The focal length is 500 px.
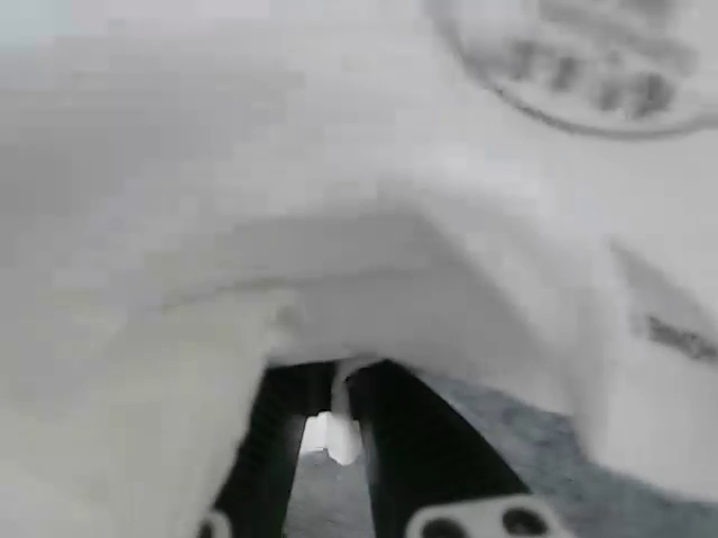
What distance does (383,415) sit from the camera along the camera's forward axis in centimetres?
12.0

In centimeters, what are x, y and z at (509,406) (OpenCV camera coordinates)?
(3.7, 3.6, 13.4)

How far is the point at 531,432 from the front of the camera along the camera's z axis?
13.7 centimetres

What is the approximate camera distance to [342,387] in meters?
0.144

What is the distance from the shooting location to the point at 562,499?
6.54 inches

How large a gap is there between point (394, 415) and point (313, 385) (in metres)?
0.028

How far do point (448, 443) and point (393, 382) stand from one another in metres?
0.027

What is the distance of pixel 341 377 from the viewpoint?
0.477 ft

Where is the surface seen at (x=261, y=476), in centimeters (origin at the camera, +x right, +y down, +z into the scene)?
(-2.1, 4.1, 10.0)

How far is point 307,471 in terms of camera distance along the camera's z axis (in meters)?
0.191

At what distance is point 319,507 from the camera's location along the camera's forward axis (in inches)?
8.66

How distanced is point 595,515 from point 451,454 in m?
0.099

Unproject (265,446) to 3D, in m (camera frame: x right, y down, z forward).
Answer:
(-0.022, 0.038, 0.109)

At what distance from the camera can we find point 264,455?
0.106 meters

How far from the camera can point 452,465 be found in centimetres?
10.2
